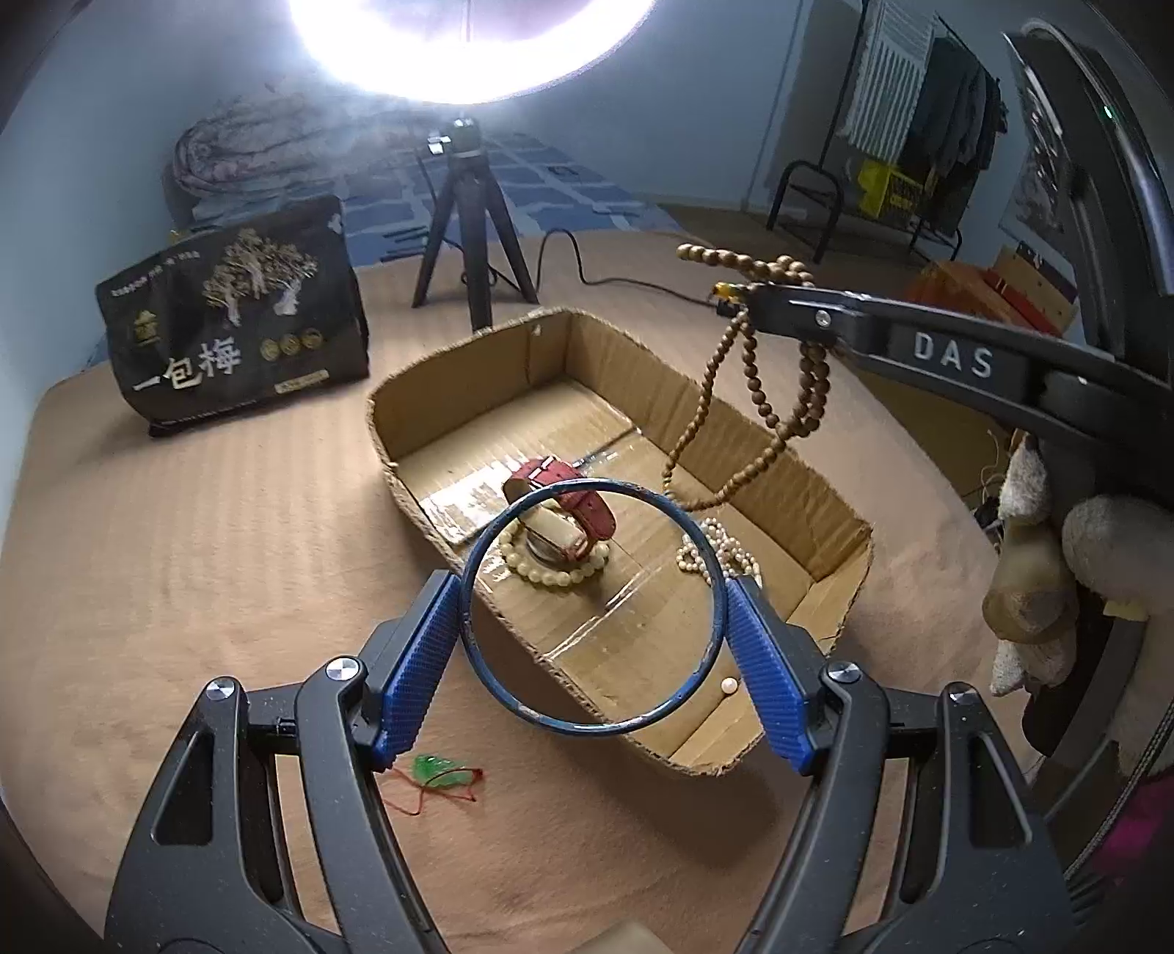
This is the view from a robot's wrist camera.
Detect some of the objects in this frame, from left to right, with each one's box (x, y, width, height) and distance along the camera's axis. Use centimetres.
cardboard box: [369, 309, 503, 465], 29.6 cm
green jade pendant: [411, 754, 64, 35], 16.8 cm
black tripod: [412, 119, 127, 212], 28.8 cm
white pearl necklace: [497, 520, 113, 68], 24.4 cm
red strap watch: [503, 456, 113, 86], 21.5 cm
white pearl necklace: [676, 517, 87, 71], 25.6 cm
clothes rack: [766, 0, 207, 263], 145.9 cm

